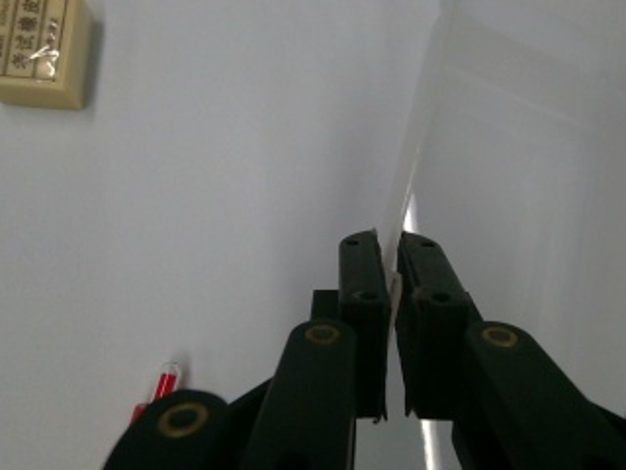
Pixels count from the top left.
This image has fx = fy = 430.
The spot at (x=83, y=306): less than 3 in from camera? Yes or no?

No

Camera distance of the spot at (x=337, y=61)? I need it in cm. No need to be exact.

About 15 cm.

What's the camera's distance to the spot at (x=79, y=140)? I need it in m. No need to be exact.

It's roughly 0.13 m from the lens.

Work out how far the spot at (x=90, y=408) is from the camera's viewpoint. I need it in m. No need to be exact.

0.12 m.

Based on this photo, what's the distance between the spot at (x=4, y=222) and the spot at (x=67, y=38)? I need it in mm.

Best guess: 56 mm.

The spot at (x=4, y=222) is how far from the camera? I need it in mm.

Looks like 128 mm.

